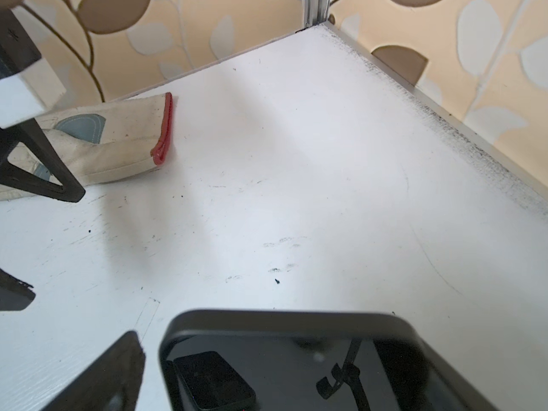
Estimate depth: point (x=6, y=383). Reply in plain English. Roughly 23.1 centimeters.
Would point (x=30, y=322) be more than 20 centimeters from the camera in this shot? Write 1 for yes and 0 for no. 1
How much distance separates the camera from point (x=391, y=70)? Reply in plain English. Close to 42.1 centimeters.
does the camera sit more than 10 centimeters from point (x=271, y=160)
Write 1 for yes and 0 for no. 1
which one is more distant point (x=115, y=55) or point (x=512, y=56)
Reply in plain English. Point (x=115, y=55) is further.
